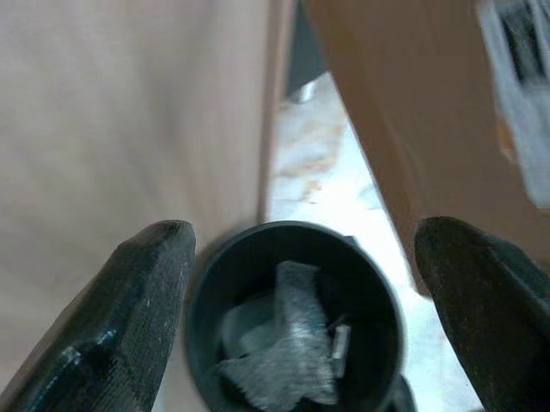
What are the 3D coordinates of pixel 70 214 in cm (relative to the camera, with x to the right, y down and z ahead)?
(-14.8, 0.7, 24.6)

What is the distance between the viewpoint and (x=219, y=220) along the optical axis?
0.475 m

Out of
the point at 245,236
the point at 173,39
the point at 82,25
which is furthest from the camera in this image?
the point at 245,236

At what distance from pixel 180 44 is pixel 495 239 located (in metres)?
0.203

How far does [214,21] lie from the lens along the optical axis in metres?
0.222

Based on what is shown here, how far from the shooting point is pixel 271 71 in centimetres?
32.0

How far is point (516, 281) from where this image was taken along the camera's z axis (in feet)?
0.212

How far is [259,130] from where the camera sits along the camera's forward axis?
0.386 m

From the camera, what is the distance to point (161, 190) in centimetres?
31.7

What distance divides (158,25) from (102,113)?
61mm

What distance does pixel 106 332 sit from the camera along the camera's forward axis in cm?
5.7

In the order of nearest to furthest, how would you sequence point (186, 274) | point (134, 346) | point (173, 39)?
point (134, 346)
point (186, 274)
point (173, 39)

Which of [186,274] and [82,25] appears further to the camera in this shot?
[82,25]

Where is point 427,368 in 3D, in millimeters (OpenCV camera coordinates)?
(295, 327, 688)

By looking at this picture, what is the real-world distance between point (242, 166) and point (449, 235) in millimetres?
349

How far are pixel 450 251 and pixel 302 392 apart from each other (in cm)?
46.7

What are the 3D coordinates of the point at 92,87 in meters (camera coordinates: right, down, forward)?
(-0.101, -0.063, 0.188)

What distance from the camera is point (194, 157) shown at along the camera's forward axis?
1.053ft

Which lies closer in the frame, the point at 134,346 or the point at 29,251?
the point at 134,346

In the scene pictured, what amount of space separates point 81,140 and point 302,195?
671mm

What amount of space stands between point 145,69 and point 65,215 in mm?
118

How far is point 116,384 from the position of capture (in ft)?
0.194

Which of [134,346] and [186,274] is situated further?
[186,274]
